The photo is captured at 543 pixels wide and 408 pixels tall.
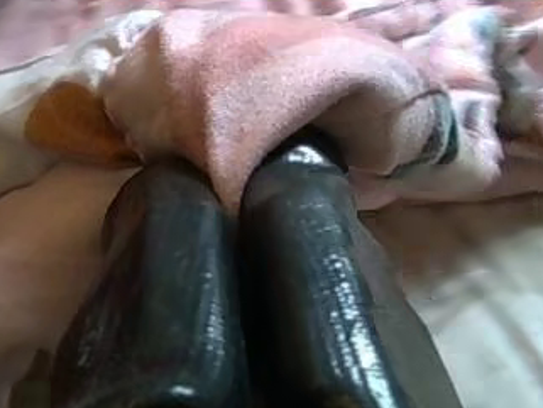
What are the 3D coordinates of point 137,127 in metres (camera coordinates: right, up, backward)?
(-0.017, 0.010, -0.085)

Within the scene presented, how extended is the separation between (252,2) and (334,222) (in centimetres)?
55.9

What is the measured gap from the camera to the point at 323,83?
8.6cm

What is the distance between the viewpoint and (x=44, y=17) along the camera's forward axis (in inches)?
23.77

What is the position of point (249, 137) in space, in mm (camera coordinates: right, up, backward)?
(-3, 7, -77)

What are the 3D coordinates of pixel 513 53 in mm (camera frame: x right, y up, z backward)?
(160, 100, -463)

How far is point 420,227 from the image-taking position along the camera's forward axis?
456 mm

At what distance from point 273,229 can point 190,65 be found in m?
0.030

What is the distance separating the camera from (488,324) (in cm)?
41.1

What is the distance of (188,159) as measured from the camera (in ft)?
0.250

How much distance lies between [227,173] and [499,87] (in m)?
0.397

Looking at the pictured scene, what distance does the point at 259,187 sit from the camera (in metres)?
0.073

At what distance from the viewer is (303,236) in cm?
6.5

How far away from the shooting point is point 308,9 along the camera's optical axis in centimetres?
58.8

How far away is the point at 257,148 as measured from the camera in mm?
78
